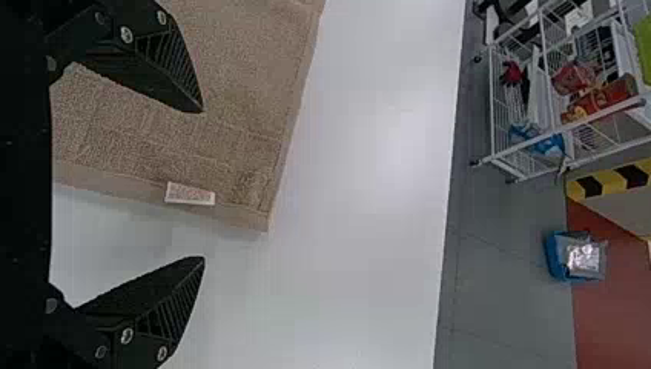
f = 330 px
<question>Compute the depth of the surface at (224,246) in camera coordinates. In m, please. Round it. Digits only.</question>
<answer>0.22</answer>
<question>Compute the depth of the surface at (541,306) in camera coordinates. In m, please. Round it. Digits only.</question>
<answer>1.52</answer>
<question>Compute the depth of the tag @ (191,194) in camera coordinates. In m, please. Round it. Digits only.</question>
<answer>0.21</answer>
